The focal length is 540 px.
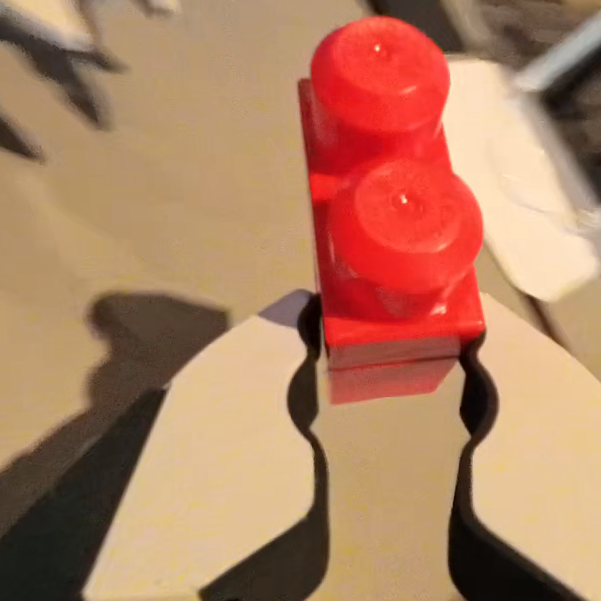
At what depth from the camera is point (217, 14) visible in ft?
1.283

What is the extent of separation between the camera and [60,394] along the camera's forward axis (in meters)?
0.256

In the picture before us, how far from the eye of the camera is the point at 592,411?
8.4 cm

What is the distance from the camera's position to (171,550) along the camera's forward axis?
69 mm

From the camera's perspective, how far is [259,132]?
0.363m

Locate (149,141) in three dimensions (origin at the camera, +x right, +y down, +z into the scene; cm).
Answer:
(-8.0, -8.8, 32.8)

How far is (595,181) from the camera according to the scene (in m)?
1.971

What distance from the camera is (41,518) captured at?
76mm

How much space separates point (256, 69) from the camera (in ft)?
1.262

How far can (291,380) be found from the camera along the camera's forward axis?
0.319 ft
